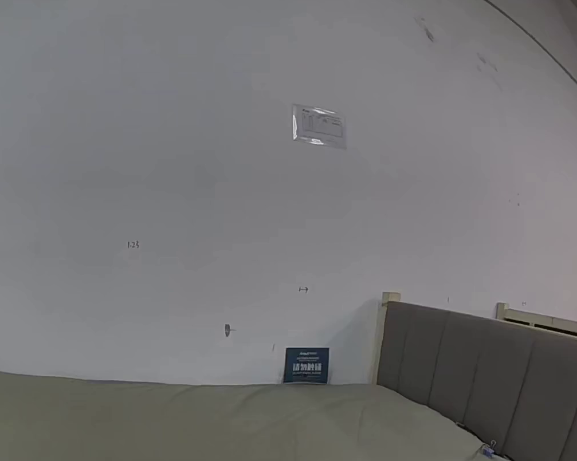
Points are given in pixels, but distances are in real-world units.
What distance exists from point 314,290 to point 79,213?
881 millimetres

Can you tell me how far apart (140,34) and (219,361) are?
1315mm

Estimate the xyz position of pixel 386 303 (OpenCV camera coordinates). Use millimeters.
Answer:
(384, 258, 1218)

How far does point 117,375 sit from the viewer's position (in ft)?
3.00

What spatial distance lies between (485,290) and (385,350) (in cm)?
79.0

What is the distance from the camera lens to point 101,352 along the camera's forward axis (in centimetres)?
91.0

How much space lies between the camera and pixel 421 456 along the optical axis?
56.3 centimetres

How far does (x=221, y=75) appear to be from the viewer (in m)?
1.19

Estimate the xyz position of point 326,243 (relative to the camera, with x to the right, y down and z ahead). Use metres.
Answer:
(0.142, 0.044, 1.240)

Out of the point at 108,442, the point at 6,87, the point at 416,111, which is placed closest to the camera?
the point at 108,442

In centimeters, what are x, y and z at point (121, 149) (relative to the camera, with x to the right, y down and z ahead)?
(-55.8, -30.9, 102.9)

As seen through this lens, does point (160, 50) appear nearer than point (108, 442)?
No

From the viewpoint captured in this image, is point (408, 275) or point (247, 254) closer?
point (247, 254)

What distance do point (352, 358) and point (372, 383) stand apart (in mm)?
133

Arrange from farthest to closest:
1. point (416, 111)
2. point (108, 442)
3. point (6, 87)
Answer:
point (416, 111)
point (6, 87)
point (108, 442)

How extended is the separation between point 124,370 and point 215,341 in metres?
0.34

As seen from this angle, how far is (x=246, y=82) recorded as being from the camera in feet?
4.00

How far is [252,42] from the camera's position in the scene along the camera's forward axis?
1.25 meters

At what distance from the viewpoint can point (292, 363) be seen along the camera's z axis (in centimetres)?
113.3

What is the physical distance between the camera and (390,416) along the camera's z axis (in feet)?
2.57

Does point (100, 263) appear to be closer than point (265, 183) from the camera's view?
Yes

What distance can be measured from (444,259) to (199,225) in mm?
1092

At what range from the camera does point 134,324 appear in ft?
3.17
